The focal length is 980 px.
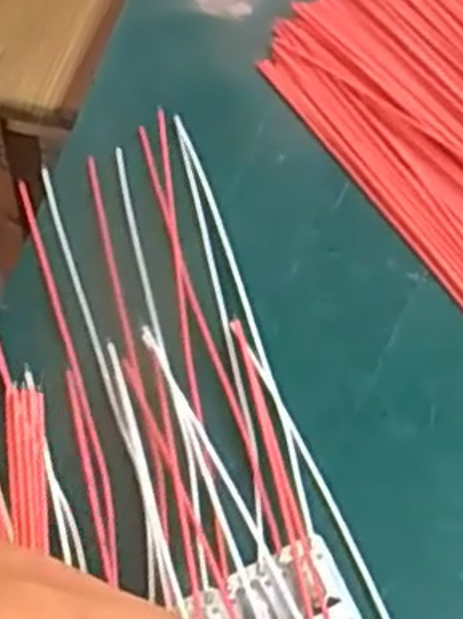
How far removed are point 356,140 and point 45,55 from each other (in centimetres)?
35.9

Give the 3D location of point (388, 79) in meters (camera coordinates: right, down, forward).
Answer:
(0.052, -0.076, 0.317)

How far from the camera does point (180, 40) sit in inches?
13.36

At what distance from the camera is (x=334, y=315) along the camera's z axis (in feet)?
0.964

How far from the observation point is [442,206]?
30.2cm

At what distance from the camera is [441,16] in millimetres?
320

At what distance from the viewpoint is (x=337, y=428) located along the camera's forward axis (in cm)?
28.0

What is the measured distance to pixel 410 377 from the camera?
283mm

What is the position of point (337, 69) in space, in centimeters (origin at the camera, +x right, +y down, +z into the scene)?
(3.5, -8.0, 32.3)

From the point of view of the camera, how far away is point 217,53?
33.6 centimetres

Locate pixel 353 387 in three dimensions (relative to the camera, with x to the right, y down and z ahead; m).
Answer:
(0.035, 0.022, 0.283)

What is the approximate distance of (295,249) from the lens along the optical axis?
30.4 centimetres

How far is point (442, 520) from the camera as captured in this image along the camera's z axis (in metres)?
0.267
